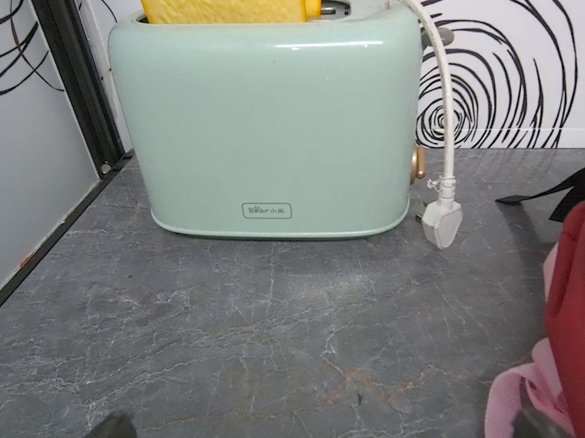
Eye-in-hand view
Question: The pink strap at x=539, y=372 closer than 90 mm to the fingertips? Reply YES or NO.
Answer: NO

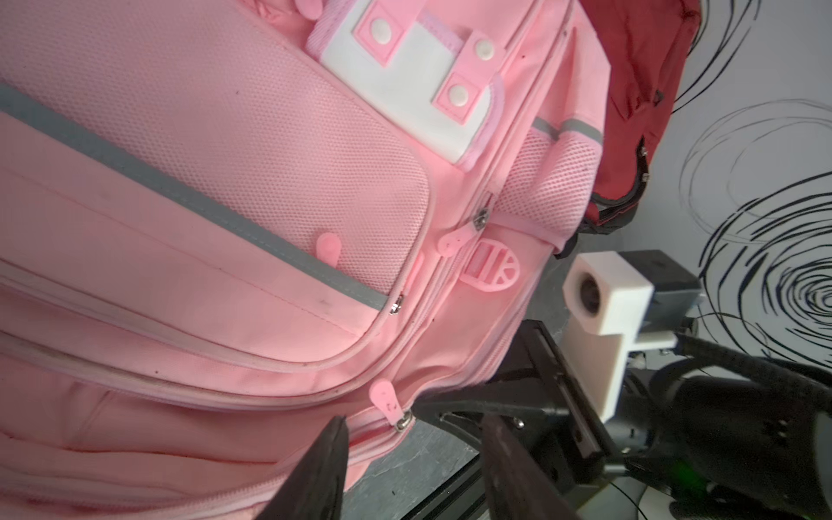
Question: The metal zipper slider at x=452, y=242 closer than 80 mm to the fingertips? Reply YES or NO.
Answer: NO

